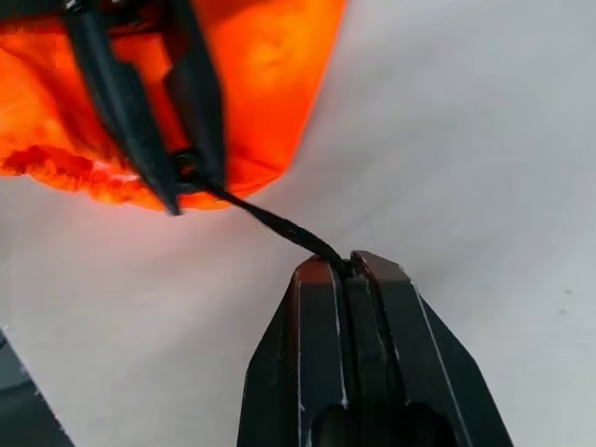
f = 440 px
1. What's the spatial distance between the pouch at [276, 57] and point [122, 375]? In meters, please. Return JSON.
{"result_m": 0.166}
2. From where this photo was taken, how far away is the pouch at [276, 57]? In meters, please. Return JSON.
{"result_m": 0.219}
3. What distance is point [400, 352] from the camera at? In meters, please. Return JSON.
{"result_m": 0.063}
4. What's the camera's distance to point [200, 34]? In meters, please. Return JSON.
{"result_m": 0.162}
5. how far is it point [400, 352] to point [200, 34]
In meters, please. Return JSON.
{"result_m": 0.143}
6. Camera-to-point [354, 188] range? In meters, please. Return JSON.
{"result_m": 0.228}
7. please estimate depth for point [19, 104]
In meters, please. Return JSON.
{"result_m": 0.144}
